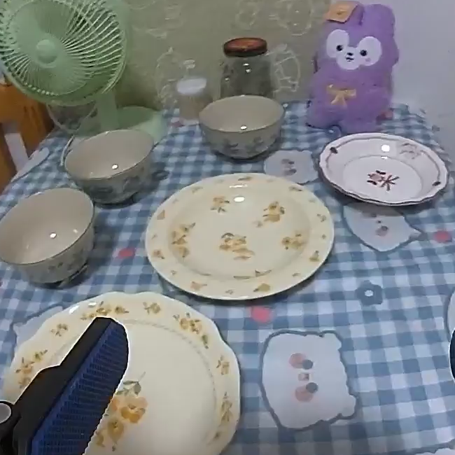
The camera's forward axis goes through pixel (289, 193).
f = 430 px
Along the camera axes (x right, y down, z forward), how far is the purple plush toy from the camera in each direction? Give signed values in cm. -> (10.0, -18.7, 65.6)
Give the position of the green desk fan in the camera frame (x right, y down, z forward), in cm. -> (-29.4, -23.4, 46.5)
